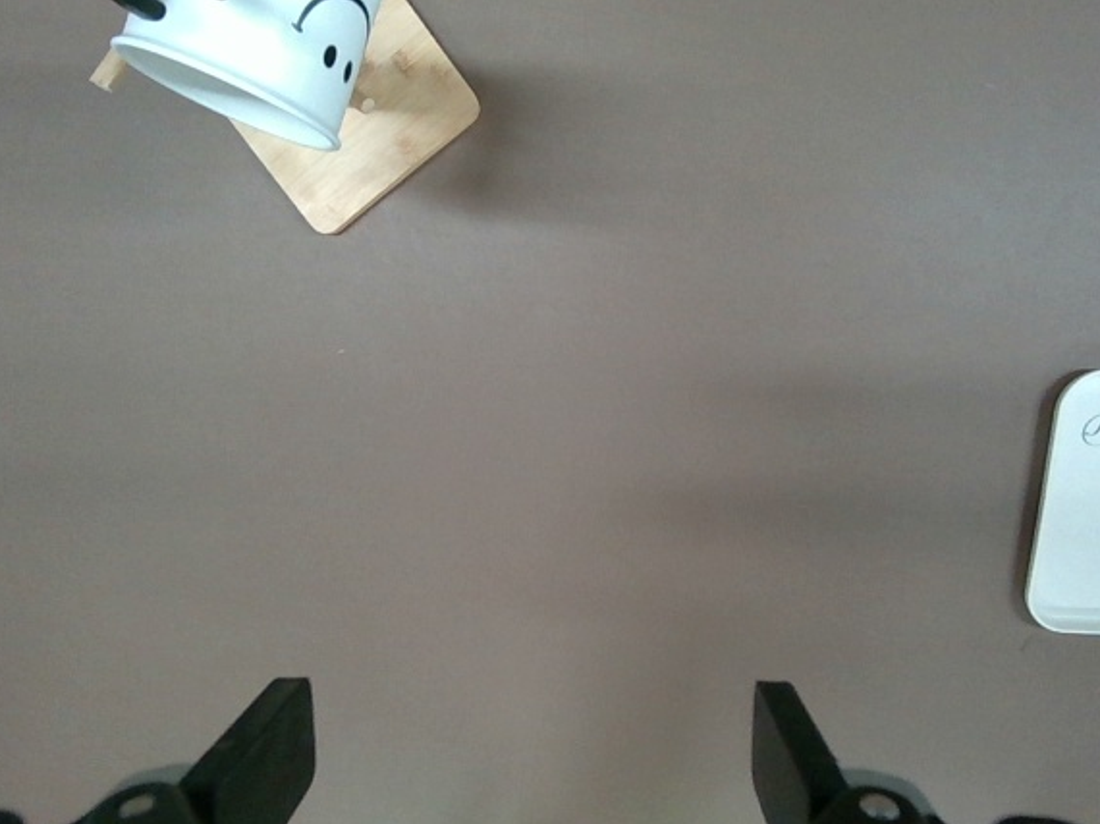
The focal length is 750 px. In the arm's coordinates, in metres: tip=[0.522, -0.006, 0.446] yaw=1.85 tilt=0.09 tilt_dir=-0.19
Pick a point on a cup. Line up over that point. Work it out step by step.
Cup: pixel (269, 54)
Going straight down, the gripper lands at: (590, 423)
Offset right in the picture ≈ -0.115 m
Offset up in the picture ≈ 0.193 m
Picture right, in the arm's axes = (cos(yaw), sin(yaw)) = (cos(1.85), sin(1.85)) = (-0.276, 0.961)
Picture up, in the arm's axes = (-sin(yaw), cos(yaw)) = (-0.961, -0.276)
Move = offset right · picture right + offset up · picture up = -0.115 · (-0.276, 0.961) + 0.193 · (-0.961, -0.276) = (-0.154, -0.164) m
Target = tip + move = (0.522, -0.006) + (-0.154, -0.164) = (0.368, -0.170) m
Distance to move = √((-0.154)² + (-0.164)²) = 0.225 m
Lined up to begin with (within 0.02 m)? 0.225 ≥ 0.02, so no
